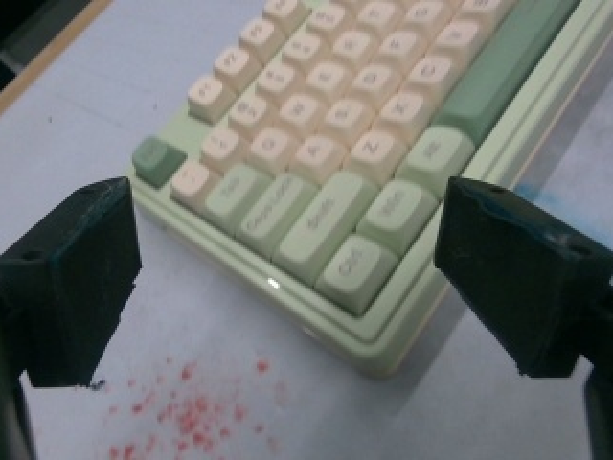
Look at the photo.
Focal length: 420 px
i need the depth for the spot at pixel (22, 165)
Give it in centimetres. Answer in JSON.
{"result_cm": 27.9}
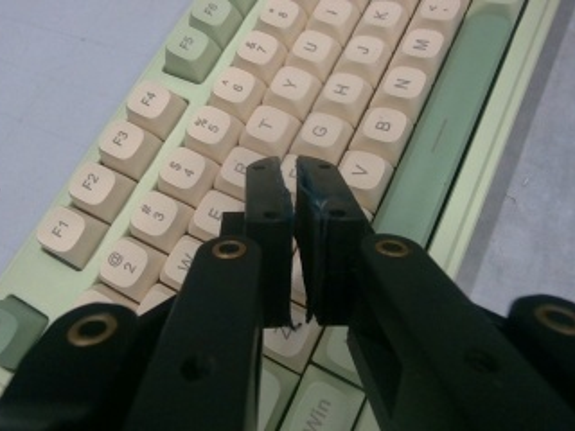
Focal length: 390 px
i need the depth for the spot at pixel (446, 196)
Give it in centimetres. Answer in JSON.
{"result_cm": 13.4}
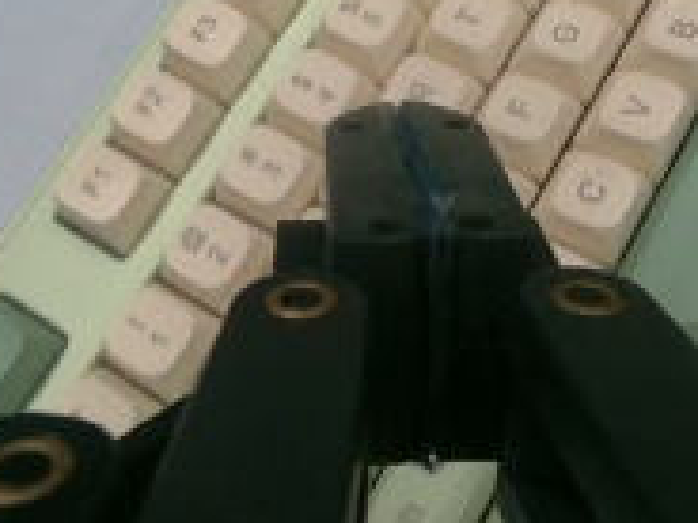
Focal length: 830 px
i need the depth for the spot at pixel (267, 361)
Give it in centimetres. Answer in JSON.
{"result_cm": 6.9}
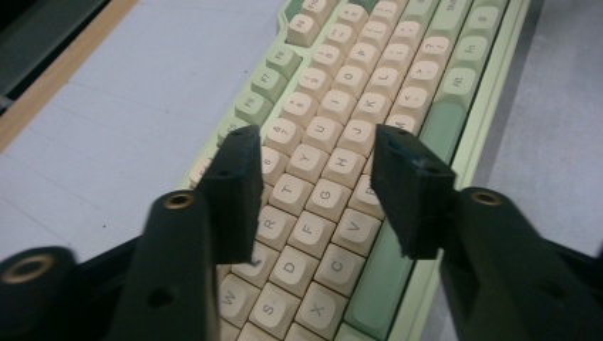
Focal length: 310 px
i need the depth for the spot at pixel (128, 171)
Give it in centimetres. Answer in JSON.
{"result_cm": 23.4}
